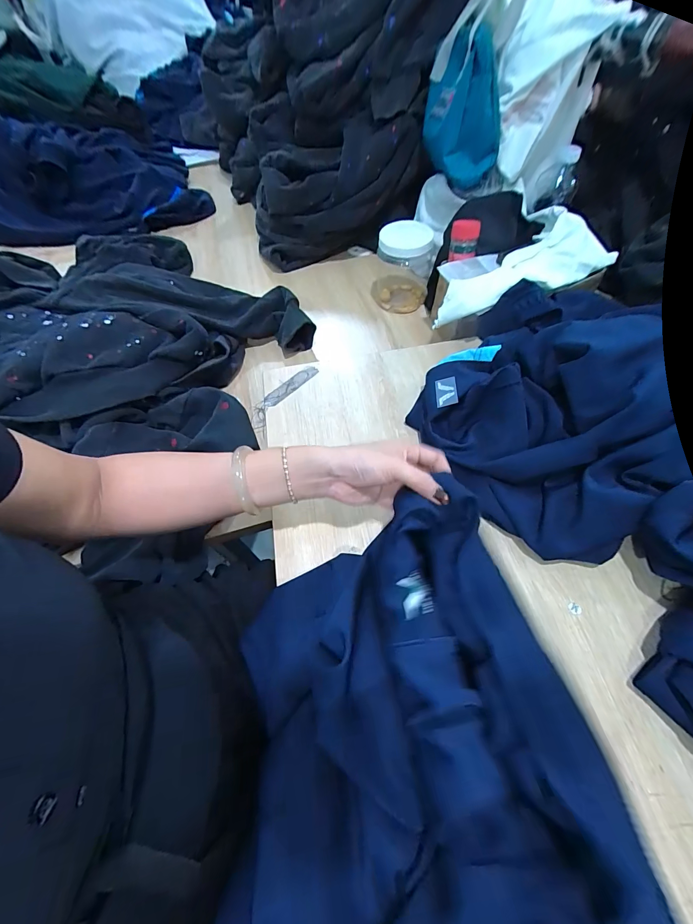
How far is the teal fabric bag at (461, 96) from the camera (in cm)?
57.1
